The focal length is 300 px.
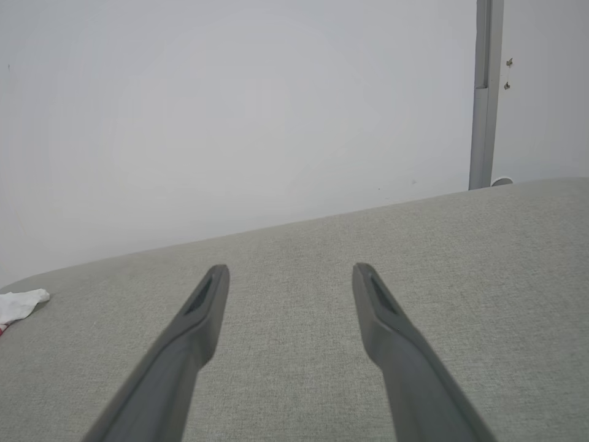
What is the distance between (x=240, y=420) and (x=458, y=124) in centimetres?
56.8

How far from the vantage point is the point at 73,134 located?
0.567m

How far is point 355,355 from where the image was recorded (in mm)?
241

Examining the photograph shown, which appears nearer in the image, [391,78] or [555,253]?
[555,253]

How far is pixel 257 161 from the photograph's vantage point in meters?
0.593

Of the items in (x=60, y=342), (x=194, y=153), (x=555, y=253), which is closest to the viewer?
(x=555, y=253)

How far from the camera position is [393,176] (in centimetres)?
60.5

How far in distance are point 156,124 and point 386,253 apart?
47.2 centimetres

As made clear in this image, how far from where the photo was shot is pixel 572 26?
52.1 centimetres

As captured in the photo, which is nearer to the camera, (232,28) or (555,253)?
(555,253)

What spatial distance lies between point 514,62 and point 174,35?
604 mm

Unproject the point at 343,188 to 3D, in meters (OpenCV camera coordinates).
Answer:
(0.100, -0.066, 0.619)

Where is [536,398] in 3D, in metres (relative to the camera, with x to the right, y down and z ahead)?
(0.153, 0.113, 0.192)

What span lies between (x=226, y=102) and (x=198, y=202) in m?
0.218

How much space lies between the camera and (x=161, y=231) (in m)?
0.679

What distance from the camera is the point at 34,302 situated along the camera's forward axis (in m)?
0.418

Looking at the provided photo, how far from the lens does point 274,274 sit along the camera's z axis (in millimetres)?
351

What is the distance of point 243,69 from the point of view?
511 millimetres

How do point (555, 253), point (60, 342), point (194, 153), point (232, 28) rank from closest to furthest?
point (555, 253), point (60, 342), point (232, 28), point (194, 153)

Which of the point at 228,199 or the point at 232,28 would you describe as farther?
the point at 228,199

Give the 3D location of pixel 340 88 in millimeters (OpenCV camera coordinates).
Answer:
(80, -228, 524)

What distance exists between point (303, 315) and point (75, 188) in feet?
1.977

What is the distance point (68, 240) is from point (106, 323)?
1.557ft
